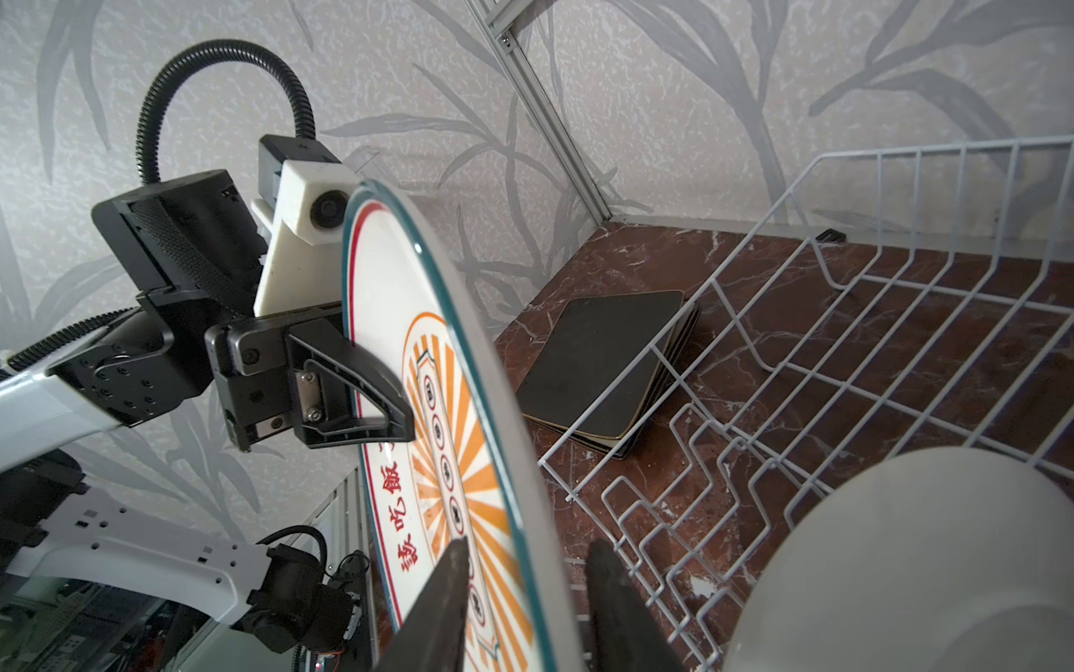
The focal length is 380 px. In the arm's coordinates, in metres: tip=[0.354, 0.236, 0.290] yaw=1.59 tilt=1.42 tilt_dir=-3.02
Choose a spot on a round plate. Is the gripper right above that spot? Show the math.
Round plate: at (456, 484)
Spot straight below the gripper: below the image
Gap right in the image ≈ -0.028 m
Gap up in the image ≈ 0.031 m
Image right, in the arm's axes = (cos(yaw), sin(yaw)) = (cos(1.59), sin(1.59)) = (-0.019, 1.000)
Image up, in the arm's axes = (-sin(yaw), cos(yaw)) = (-1.000, -0.019)
Move = gap right · image right + gap up · image up = -0.028 · (-0.019, 1.000) + 0.031 · (-1.000, -0.019) = (-0.030, -0.029) m
New position = tip + move = (0.354, 0.236) + (-0.030, -0.029) = (0.324, 0.207) m
Length of the move = √((-0.030)² + (-0.029)²) = 0.042 m
Lined up (within 0.02 m)? 0.042 ≥ 0.02, so no
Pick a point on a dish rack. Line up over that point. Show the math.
Dish rack: at (878, 346)
Spot straight below the gripper: below the image
Gap right in the image ≈ 0.199 m
Gap up in the image ≈ 0.217 m
Image right, in the arm's axes = (cos(yaw), sin(yaw)) = (cos(1.59), sin(1.59)) = (-0.019, 1.000)
Image up, in the arm's axes = (-sin(yaw), cos(yaw)) = (-1.000, -0.019)
Move = gap right · image right + gap up · image up = 0.199 · (-0.019, 1.000) + 0.217 · (-1.000, -0.019) = (-0.221, 0.195) m
New position = tip + move = (0.354, 0.236) + (-0.221, 0.195) = (0.133, 0.431) m
Length of the move = √((-0.221)² + 0.195²) = 0.295 m
Lined up before moving (within 0.02 m)? 0.295 ≥ 0.02, so no
